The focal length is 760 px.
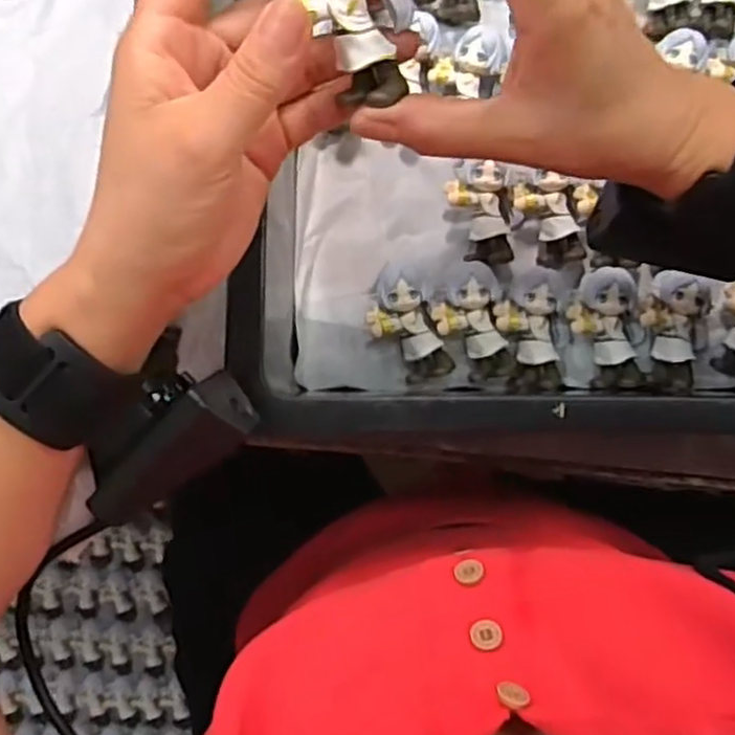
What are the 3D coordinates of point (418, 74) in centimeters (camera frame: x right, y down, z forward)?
(2.7, -15.4, 39.0)

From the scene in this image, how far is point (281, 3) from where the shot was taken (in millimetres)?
225

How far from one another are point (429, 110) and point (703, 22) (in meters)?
0.239

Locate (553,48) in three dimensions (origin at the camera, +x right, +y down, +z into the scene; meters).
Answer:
(0.059, -0.100, 0.231)

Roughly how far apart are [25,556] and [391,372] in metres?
0.187

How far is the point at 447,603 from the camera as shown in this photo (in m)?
0.288

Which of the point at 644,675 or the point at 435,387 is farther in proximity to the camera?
the point at 435,387

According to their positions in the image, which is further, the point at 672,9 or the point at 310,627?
the point at 672,9

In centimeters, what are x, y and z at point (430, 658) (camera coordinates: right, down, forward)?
(2.3, 10.2, 27.2)

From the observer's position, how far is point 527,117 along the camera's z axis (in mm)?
245

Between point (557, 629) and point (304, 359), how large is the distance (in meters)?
0.191

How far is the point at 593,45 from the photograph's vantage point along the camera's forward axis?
23.5cm

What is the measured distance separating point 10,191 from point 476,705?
310 millimetres

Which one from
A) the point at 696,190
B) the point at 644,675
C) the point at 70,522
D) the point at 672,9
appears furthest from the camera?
the point at 672,9

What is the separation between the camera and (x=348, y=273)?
0.404 m

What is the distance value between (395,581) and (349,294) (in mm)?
161

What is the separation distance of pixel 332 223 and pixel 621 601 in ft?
0.784

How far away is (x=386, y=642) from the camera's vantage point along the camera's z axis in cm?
27.8

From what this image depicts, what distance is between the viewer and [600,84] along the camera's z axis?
0.243 m

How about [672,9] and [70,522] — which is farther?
[672,9]

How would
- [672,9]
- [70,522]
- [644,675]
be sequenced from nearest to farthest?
[644,675] < [70,522] < [672,9]

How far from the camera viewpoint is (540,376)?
389 mm

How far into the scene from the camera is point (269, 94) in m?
0.233
